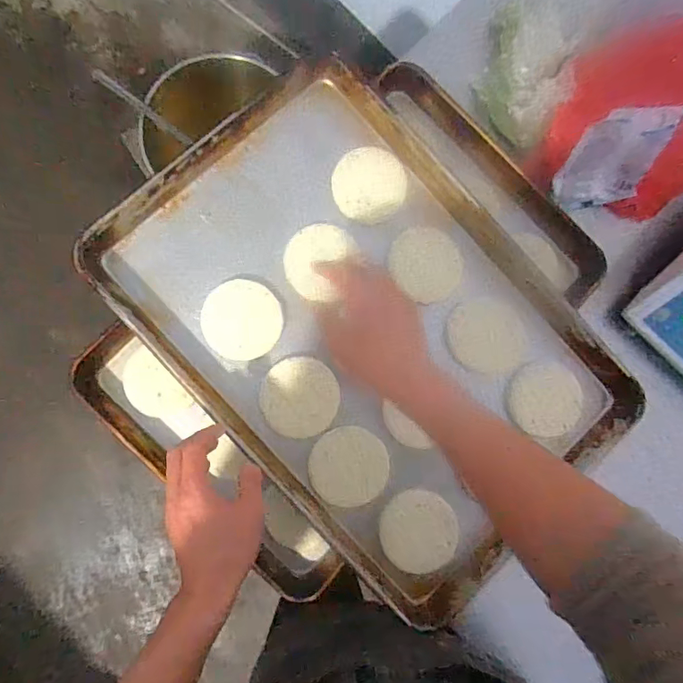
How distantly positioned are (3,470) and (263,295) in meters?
1.65

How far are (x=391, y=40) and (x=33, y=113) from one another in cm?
113.8

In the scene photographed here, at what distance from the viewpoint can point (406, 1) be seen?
1144 mm

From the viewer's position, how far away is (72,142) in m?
1.62

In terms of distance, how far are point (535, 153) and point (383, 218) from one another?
0.24 meters

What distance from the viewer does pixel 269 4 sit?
149.8cm

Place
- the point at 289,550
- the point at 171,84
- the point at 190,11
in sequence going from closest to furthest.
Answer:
the point at 289,550, the point at 171,84, the point at 190,11

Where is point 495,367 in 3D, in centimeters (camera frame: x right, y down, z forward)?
(19.5, 3.3, 63.1)

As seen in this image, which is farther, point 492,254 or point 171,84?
point 171,84

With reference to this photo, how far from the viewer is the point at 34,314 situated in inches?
66.65

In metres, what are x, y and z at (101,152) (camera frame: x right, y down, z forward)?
(-0.784, -0.617, 1.629)

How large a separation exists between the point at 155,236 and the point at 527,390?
498mm

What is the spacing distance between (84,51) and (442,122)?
4.478ft

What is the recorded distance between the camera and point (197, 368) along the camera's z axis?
0.60 metres

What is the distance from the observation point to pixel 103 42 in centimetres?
151.2

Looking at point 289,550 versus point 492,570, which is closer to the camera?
point 492,570

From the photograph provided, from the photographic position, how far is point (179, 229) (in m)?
0.61

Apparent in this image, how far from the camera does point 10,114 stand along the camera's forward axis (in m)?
1.55

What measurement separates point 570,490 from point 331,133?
0.48 m

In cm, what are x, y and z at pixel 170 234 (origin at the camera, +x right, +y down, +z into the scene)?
(-20.7, -12.9, 60.5)

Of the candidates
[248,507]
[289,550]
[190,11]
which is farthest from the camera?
[190,11]

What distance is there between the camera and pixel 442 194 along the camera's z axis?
62.5 centimetres
